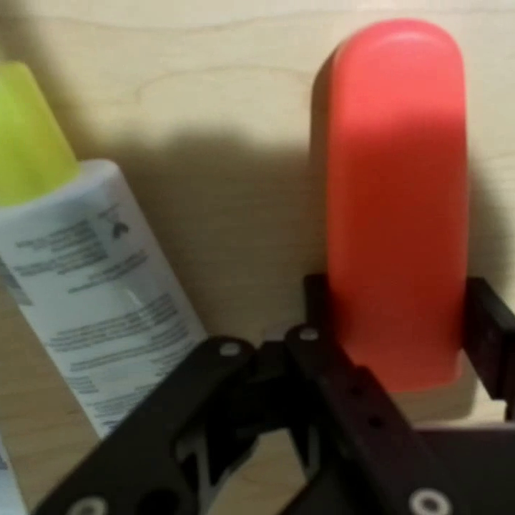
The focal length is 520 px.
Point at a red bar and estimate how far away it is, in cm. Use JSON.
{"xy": [397, 185], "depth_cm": 14.1}
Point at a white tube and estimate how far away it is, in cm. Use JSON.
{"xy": [89, 300], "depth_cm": 13.9}
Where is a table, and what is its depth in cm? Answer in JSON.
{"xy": [242, 42], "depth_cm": 13.9}
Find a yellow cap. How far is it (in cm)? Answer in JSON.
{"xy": [11, 136], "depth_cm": 12.2}
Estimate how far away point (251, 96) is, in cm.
14.5
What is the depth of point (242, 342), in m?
0.120
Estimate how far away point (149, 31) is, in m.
0.136
